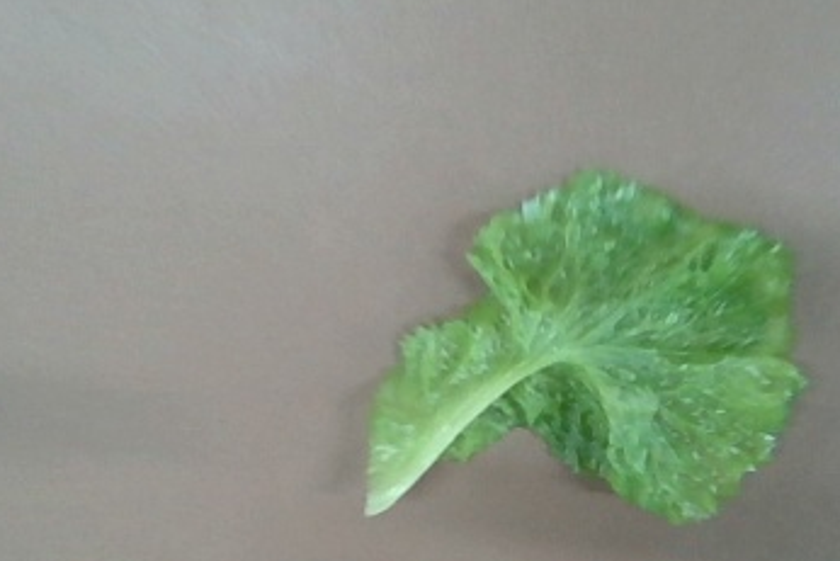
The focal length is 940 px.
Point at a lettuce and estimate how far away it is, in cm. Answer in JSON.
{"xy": [625, 336], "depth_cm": 33.7}
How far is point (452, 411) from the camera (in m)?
0.342
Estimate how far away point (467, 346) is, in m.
0.344
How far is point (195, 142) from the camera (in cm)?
34.0
